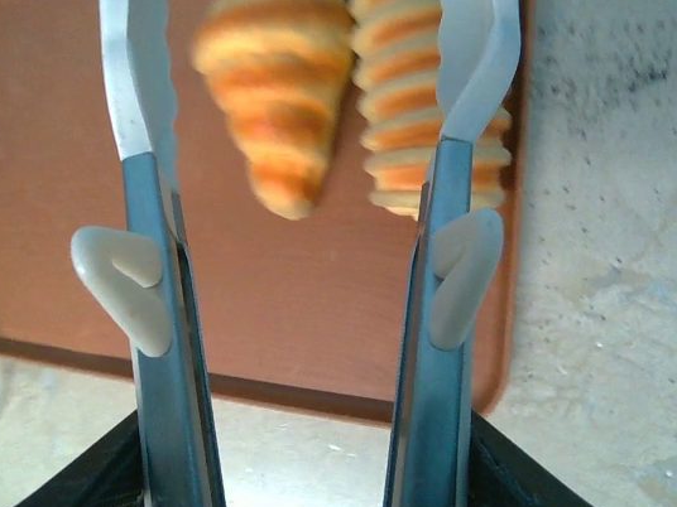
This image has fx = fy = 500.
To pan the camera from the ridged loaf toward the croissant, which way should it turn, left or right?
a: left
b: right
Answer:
a
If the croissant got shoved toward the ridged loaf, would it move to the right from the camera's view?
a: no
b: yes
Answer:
b
